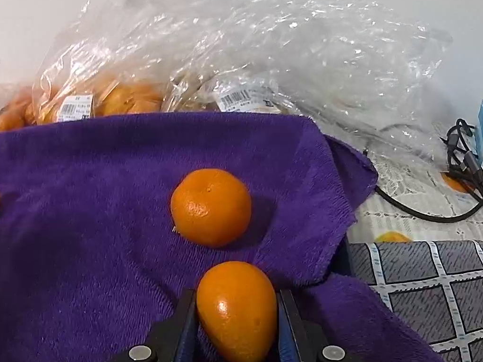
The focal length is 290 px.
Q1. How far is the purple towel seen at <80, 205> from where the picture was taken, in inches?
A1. I'd estimate 7.2 inches.

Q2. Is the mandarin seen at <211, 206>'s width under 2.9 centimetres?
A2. no

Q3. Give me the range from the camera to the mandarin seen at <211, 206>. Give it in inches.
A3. 5.4 inches, roughly.

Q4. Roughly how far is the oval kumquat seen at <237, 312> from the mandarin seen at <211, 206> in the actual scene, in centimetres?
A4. It comes to 5.7 centimetres.

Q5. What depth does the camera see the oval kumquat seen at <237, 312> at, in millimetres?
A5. Depth: 98 millimetres.

